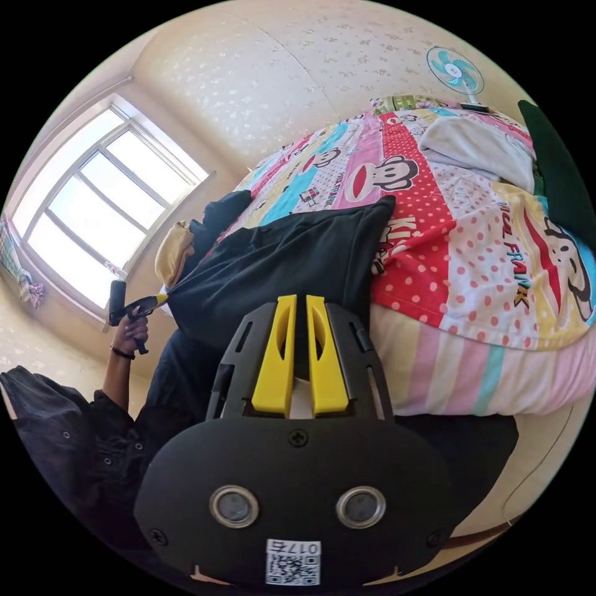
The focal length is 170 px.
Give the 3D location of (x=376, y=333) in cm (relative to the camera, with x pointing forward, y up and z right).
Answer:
(16.1, -2.8, 7.7)

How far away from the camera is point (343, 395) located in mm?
61

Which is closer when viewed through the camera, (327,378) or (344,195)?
(327,378)

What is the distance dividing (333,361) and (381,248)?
169 millimetres

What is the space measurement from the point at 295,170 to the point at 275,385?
788 millimetres

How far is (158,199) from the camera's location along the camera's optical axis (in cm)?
121.2

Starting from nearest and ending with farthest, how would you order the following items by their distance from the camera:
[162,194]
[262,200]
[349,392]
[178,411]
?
1. [349,392]
2. [178,411]
3. [262,200]
4. [162,194]

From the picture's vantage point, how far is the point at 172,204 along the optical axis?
1338 mm

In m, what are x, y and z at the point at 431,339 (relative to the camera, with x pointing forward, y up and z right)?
(0.125, -0.031, 0.116)

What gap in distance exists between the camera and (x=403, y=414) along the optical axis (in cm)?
14.6

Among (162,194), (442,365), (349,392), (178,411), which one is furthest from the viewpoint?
(162,194)

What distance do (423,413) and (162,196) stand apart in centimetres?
225.8

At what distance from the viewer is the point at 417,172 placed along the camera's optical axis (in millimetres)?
242

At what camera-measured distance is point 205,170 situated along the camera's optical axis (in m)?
1.378

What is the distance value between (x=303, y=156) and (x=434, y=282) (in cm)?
91.1

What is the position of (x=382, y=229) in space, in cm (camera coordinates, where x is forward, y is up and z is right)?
(19.3, 9.4, 10.6)

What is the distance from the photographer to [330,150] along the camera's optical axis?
0.557m

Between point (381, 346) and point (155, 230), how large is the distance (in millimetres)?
1857

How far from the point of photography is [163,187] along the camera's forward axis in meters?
1.246

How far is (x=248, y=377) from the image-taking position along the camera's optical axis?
6.7 centimetres

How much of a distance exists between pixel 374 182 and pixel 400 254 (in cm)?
26.1

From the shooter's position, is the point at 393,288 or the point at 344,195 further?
the point at 344,195

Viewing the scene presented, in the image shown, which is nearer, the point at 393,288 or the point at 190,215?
the point at 393,288
